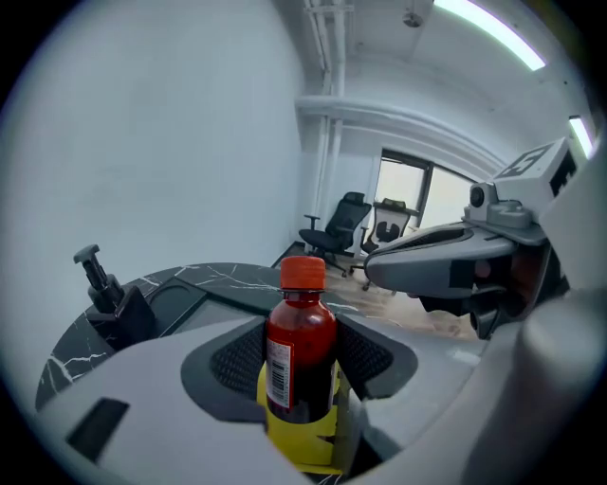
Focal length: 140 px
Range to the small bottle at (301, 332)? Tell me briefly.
The depth of the small bottle at (301, 332) is 0.07 m.

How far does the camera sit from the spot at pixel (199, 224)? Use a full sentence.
Along the camera's viewing axis, the spot at pixel (199, 224) is 0.62 m out.

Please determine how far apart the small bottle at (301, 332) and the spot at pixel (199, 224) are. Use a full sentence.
Measured point to point, the small bottle at (301, 332) and the spot at pixel (199, 224) are 0.76 m apart.

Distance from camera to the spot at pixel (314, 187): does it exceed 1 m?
Yep.

